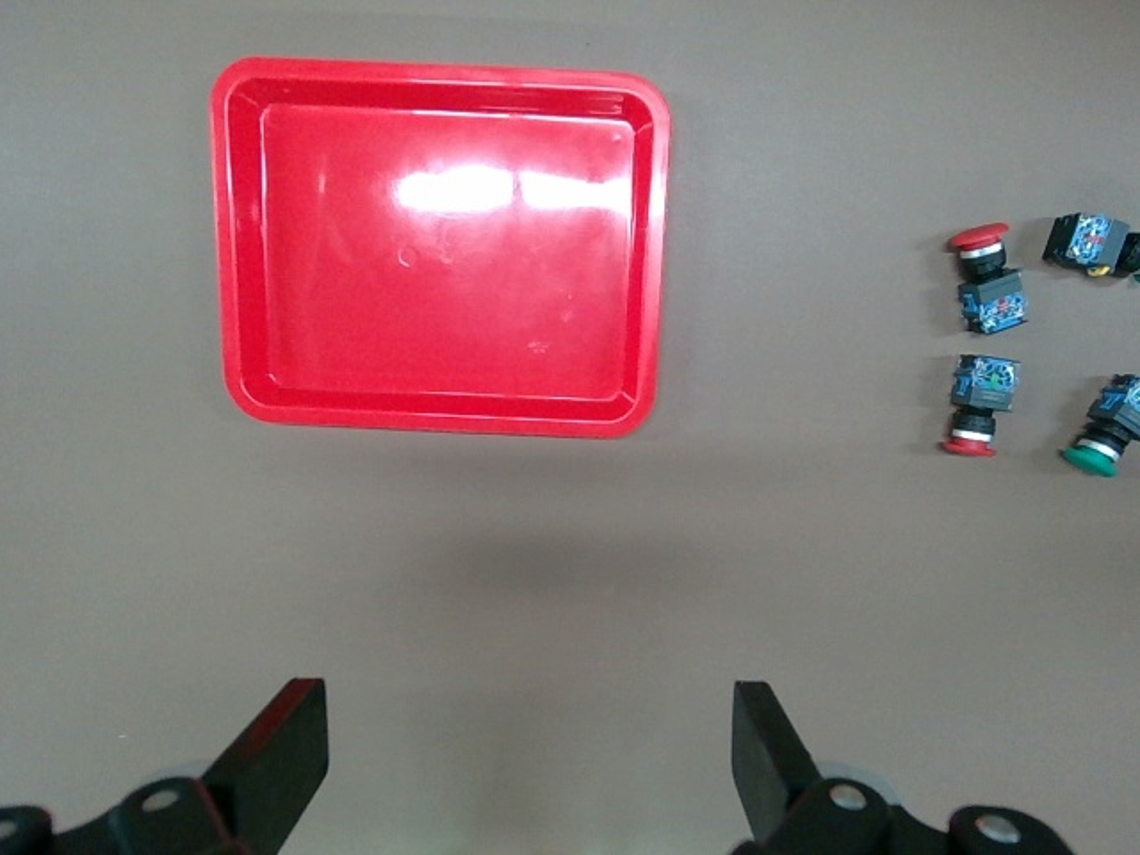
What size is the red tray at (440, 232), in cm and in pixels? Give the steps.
True size ≈ 33.0 cm
Edges: (217, 238), (662, 257)
Size in pixels = √((662 − 217)² + (257 − 238)²) = 445 px
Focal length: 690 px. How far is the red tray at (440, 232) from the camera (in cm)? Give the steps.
Distance = focal length × true size ÷ size in pixels = 690 × 33.0 ÷ 445 = 51.2 cm
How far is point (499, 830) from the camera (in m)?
0.64
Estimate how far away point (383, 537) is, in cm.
58.3
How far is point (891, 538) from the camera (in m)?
0.58
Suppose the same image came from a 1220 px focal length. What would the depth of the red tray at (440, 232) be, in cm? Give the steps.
Distance = focal length × true size ÷ size in pixels = 1220 × 33.0 ÷ 445 = 90.5 cm
